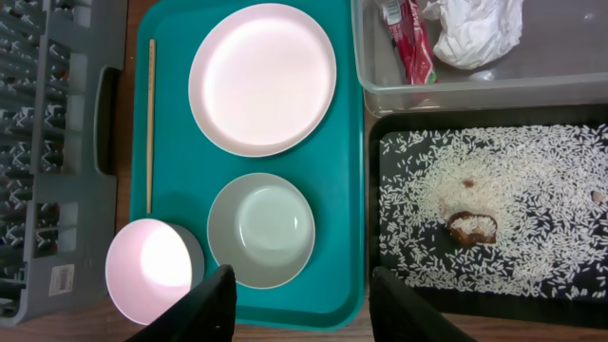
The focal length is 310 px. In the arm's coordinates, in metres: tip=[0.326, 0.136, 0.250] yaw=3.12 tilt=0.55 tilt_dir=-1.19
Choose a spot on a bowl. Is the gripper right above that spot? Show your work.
Bowl: at (260, 223)
Spot straight below the gripper: (355, 218)
Error right in the image: about -0.112 m
Error up in the image: about -0.009 m
Image right, in the arm's axes = (cos(yaw), sin(yaw)) = (cos(3.12), sin(3.12)) = (-1.000, 0.022)
Image up, in the arm's axes = (-sin(yaw), cos(yaw)) = (-0.022, -1.000)
Move = error right * image right + error up * image up = -0.112 * (-1.000, 0.022) + (-0.009) * (-0.022, -1.000) = (0.112, 0.007) m
New position = tip + move = (0.326, 0.136) + (0.112, 0.007) = (0.438, 0.143) m
Distance to move = sqrt(0.112^2 + 0.007^2) = 0.112 m
Lined up (within 0.02 m)? 0.112 >= 0.02, so no
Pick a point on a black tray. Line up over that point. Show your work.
Black tray: at (571, 313)
Spot straight below the gripper: (355, 218)
Error right in the image: about 0.197 m
Error up in the image: about -0.082 m
Image right, in the arm's axes = (cos(yaw), sin(yaw)) = (cos(3.12), sin(3.12)) = (-1.000, 0.022)
Image up, in the arm's axes = (-sin(yaw), cos(yaw)) = (-0.022, -1.000)
Move = error right * image right + error up * image up = 0.197 * (-1.000, 0.022) + (-0.082) * (-0.022, -1.000) = (-0.195, 0.086) m
New position = tip + move = (0.326, 0.136) + (-0.195, 0.086) = (0.131, 0.222) m
Distance to move = sqrt((-0.195)^2 + 0.086^2) = 0.213 m
Lined up before the move (within 0.02 m)? 0.213 >= 0.02, so no
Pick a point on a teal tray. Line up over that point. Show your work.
Teal tray: at (315, 303)
Spot straight below the gripper: (355, 218)
Error right in the image: about -0.045 m
Error up in the image: about -0.097 m
Image right, in the arm's axes = (cos(yaw), sin(yaw)) = (cos(3.12), sin(3.12)) = (-1.000, 0.022)
Image up, in the arm's axes = (-sin(yaw), cos(yaw)) = (-0.022, -1.000)
Move = error right * image right + error up * image up = -0.045 * (-1.000, 0.022) + (-0.097) * (-0.022, -1.000) = (0.047, 0.096) m
New position = tip + move = (0.326, 0.136) + (0.047, 0.096) = (0.373, 0.232) m
Distance to move = sqrt(0.047^2 + 0.096^2) = 0.107 m
Lined up before the move (within 0.02 m)? 0.107 >= 0.02, so no
